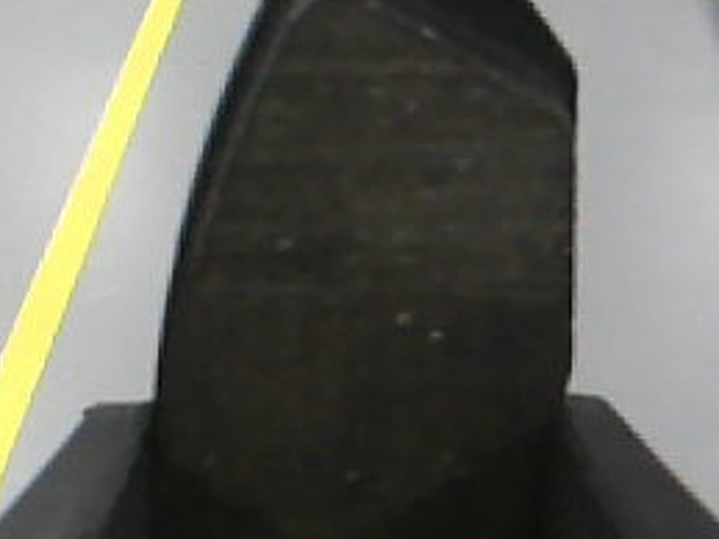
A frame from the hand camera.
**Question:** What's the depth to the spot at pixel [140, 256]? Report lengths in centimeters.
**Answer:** Looks like 183.6 cm.

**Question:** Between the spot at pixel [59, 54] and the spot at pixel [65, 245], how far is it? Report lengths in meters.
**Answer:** They're about 0.552 m apart.

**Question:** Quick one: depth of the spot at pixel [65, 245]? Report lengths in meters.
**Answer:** The camera is 1.850 m from the spot at pixel [65, 245].

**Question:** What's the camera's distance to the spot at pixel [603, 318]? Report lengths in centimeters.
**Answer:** Around 178.8 cm.

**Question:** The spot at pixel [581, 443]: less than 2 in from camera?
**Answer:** No

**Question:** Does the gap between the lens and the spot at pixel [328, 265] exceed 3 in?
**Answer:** Yes

